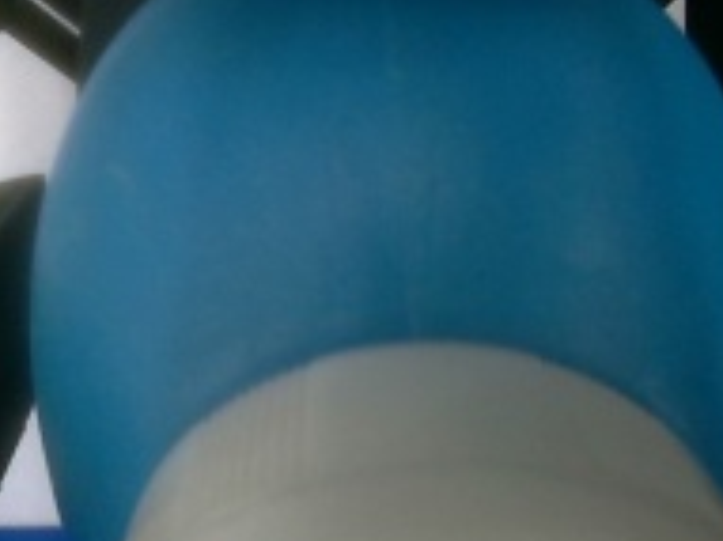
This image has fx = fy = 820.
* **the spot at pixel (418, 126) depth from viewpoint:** 6.3 centimetres.
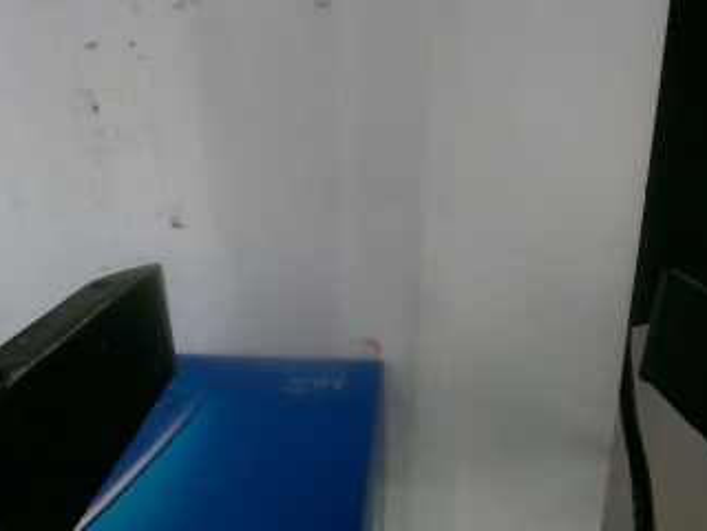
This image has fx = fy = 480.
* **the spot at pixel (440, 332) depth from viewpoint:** 28.3 centimetres.
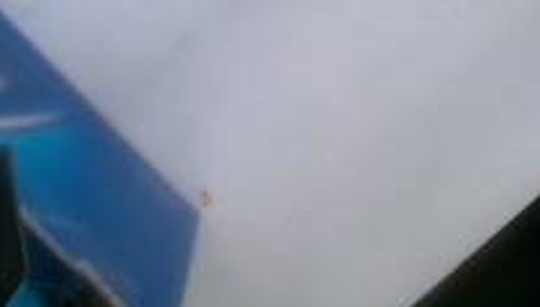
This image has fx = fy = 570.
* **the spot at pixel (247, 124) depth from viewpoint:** 34.2 centimetres.
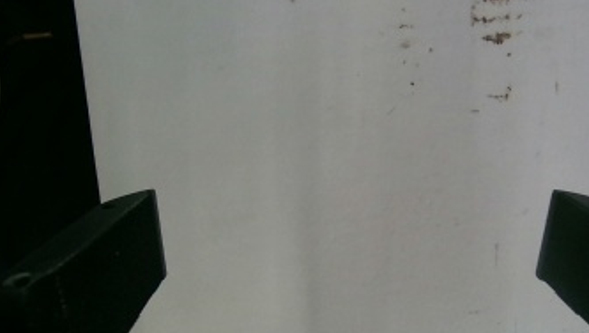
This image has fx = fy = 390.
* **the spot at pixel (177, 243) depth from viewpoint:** 23.3 centimetres.
